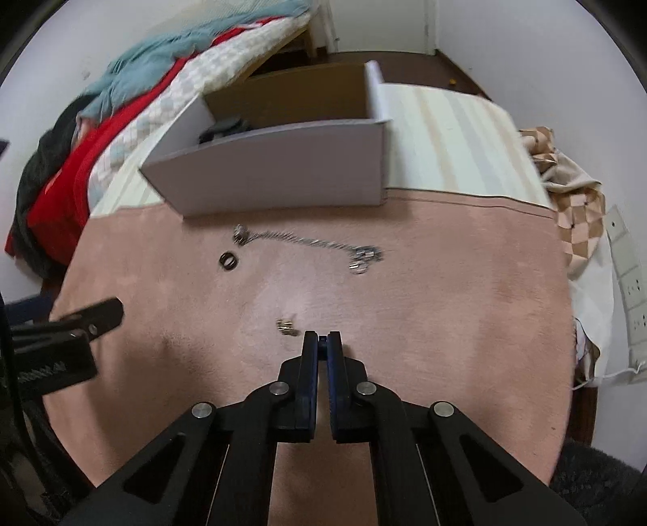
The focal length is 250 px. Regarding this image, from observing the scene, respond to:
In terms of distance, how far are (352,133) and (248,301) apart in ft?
0.388

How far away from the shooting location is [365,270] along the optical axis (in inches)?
5.96

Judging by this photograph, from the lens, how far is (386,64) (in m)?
1.253

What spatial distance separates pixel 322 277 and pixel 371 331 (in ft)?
0.147

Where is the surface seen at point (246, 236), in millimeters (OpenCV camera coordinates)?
(-56, -28, 177)

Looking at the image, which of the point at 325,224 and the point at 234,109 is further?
the point at 234,109

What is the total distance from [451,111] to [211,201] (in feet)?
0.892

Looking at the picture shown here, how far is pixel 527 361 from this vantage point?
0.108m

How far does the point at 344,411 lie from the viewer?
0.217 feet

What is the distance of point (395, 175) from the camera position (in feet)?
0.593

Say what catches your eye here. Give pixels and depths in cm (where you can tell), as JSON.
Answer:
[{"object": "silver chain bracelet", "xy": [307, 242]}, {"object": "dark ring", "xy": [229, 260]}, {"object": "pink cloth", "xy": [404, 324], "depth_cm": 13.4}, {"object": "white open box", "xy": [283, 170], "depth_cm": 14.7}, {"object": "small gold earring", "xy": [286, 326], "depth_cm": 14.3}, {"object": "checked cloth", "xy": [574, 202]}]

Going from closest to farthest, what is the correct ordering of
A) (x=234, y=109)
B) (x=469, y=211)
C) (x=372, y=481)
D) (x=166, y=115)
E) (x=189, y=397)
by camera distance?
(x=372, y=481) < (x=189, y=397) < (x=469, y=211) < (x=234, y=109) < (x=166, y=115)

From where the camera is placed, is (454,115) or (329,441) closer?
(329,441)

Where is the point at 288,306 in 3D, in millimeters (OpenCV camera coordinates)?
(-20, 19, 149)

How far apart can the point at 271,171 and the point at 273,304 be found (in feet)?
0.278

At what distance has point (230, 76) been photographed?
0.493 m

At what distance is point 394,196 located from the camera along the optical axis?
0.172m

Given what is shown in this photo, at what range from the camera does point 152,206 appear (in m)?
0.220
